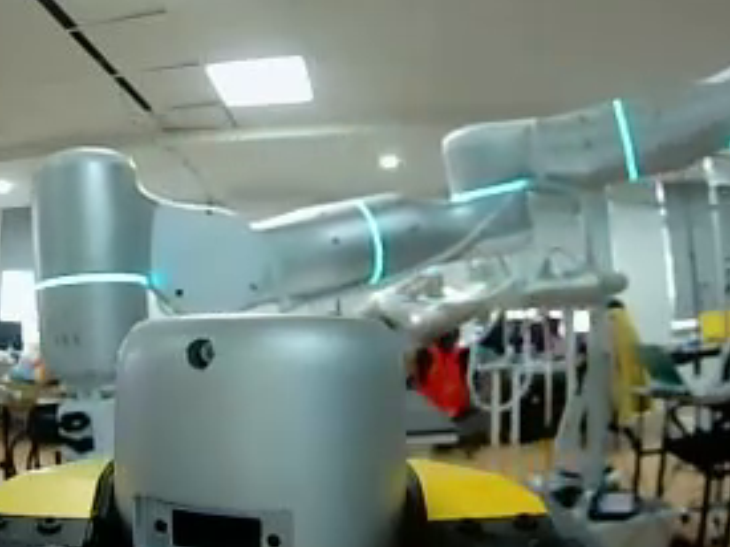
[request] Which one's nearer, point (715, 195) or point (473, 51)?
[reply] point (473, 51)
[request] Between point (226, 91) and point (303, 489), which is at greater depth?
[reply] point (226, 91)
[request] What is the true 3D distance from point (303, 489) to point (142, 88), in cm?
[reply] 375
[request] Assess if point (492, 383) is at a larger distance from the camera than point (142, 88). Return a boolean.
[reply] True
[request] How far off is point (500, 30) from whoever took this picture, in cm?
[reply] 293
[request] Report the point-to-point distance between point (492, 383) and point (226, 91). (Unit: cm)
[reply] 339
